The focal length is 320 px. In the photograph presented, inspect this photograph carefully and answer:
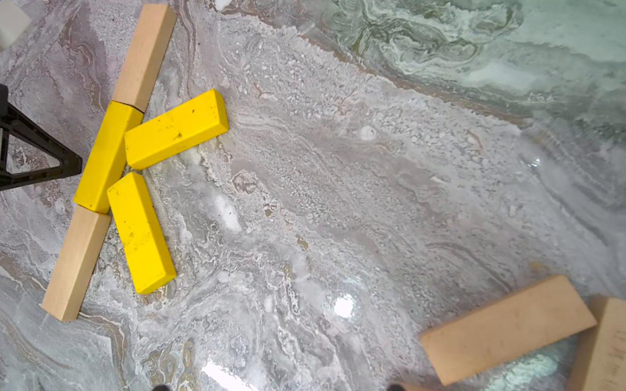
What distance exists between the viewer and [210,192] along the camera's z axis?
0.246 meters

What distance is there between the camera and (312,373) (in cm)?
19.8

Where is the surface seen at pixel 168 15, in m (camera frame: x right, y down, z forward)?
(-0.130, -0.149, 0.285)

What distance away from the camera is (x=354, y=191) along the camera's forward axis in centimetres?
22.0

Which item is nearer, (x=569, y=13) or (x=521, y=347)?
(x=521, y=347)

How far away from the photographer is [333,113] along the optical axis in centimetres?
23.6

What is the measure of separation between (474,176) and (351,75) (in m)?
0.103

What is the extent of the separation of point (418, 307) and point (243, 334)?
115mm

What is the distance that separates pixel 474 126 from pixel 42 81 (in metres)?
0.417

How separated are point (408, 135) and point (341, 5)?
10.9 centimetres

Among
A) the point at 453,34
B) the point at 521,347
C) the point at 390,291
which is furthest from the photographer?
the point at 453,34

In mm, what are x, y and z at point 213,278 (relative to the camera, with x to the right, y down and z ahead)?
(-75, 59, 229)

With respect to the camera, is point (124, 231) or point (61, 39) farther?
point (61, 39)

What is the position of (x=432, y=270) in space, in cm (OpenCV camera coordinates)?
(6.9, 4.3, 19.8)

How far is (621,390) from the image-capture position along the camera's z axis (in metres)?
0.156

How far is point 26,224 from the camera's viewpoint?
0.288m

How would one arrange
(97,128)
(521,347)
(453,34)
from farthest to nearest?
(97,128) → (453,34) → (521,347)

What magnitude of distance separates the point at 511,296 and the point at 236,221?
6.78 inches

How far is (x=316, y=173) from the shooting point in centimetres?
22.9

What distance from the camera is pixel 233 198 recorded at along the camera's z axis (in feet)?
0.786

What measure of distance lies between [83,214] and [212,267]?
0.130 metres

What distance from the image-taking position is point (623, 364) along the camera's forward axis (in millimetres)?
158

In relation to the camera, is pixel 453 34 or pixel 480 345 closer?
pixel 480 345
